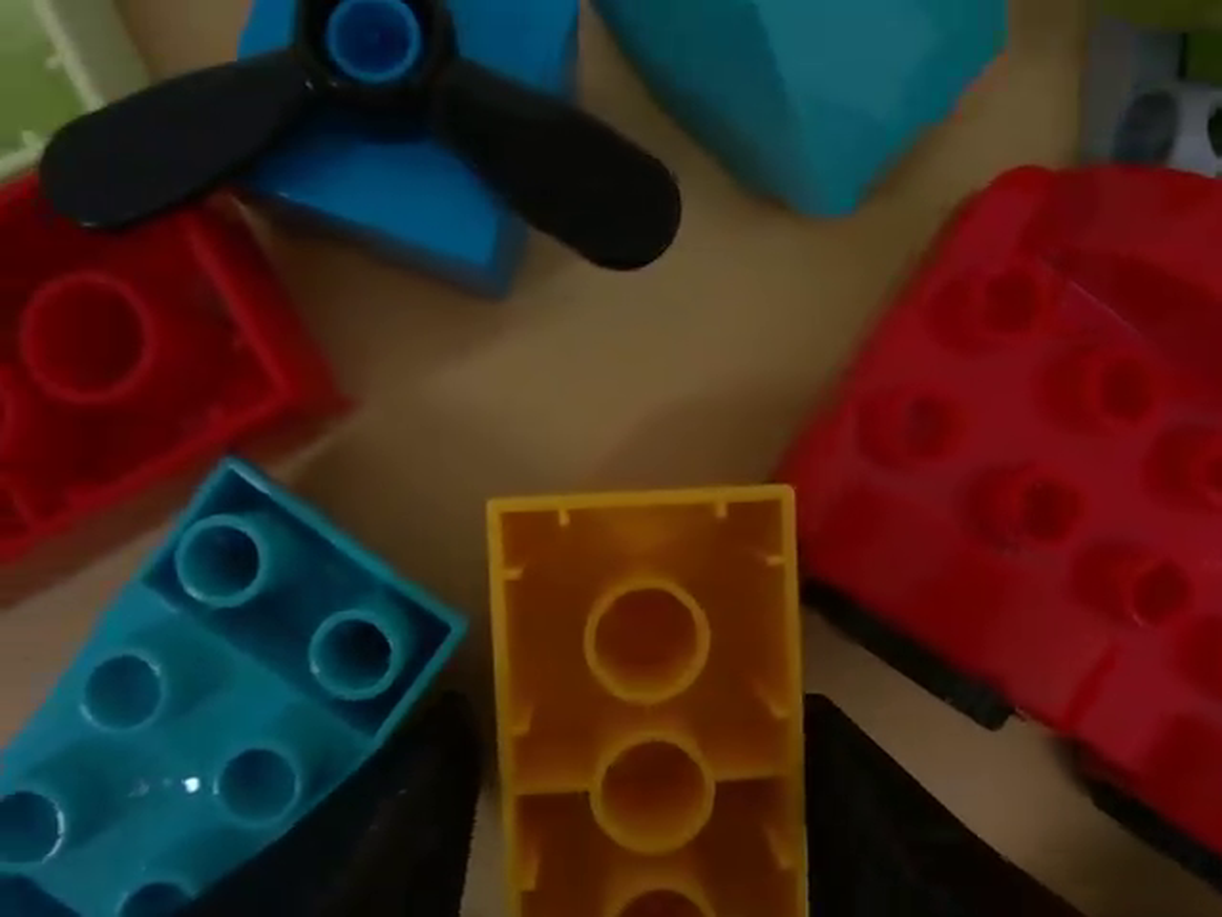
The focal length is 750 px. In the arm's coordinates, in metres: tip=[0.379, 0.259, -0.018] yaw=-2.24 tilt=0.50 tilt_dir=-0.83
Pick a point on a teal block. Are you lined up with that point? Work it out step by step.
Teal block: pixel (220, 669)
Spot straight below the gripper: (631, 736)
Offset right in the image ~ -0.045 m
Offset up in the image ~ 0.012 m
Image right, in the arm's axes = (cos(yaw), sin(yaw)) = (cos(-2.24), sin(-2.24)) = (-0.620, -0.784)
Image up, in the arm's axes = (-sin(yaw), cos(yaw)) = (0.784, -0.620)
Move = offset right * image right + offset up * image up = -0.045 * (-0.620, -0.784) + 0.012 * (0.784, -0.620) = (0.037, 0.028) m
Goal = tip + move = (0.379, 0.259) + (0.037, 0.028) = (0.416, 0.287) m
Length of the move = sqrt(0.037**2 + 0.028**2) = 0.046 m
Lined up (within 0.02 m)? 0.046 >= 0.02, so no
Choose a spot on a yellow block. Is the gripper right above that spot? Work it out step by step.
Yellow block: pixel (648, 554)
Spot straight below the gripper: (631, 736)
Offset right in the image ~ 0.001 m
Offset up in the image ~ 0.023 m
Image right, in the arm's axes = (cos(yaw), sin(yaw)) = (cos(-2.24), sin(-2.24)) = (-0.620, -0.784)
Image up, in the arm's axes = (-sin(yaw), cos(yaw)) = (0.784, -0.620)
Move = offset right * image right + offset up * image up = 0.001 * (-0.620, -0.784) + 0.023 * (0.784, -0.620) = (0.017, -0.015) m
Goal = tip + move = (0.379, 0.259) + (0.017, -0.015) = (0.396, 0.244) m
Length of the move = sqrt(0.017**2 + (-0.015)**2) = 0.023 m
Lined up (within 0.02 m)? 0.023 >= 0.02, so no
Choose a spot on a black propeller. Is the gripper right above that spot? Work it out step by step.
Black propeller: pixel (556, 161)
Spot straight below the gripper: (631, 736)
Offset right in the image ~ -0.010 m
Offset up in the image ~ 0.064 m
Image right, in the arm's axes = (cos(yaw), sin(yaw)) = (cos(-2.24), sin(-2.24)) = (-0.620, -0.784)
Image up, in the arm's axes = (-sin(yaw), cos(yaw)) = (0.784, -0.620)
Move = offset right * image right + offset up * image up = -0.010 * (-0.620, -0.784) + 0.064 * (0.784, -0.620) = (0.056, -0.032) m
Goal = tip + move = (0.379, 0.259) + (0.056, -0.032) = (0.435, 0.227) m
Length of the move = sqrt(0.056**2 + (-0.032)**2) = 0.064 m
Lined up (within 0.02 m)? 0.064 >= 0.02, so no
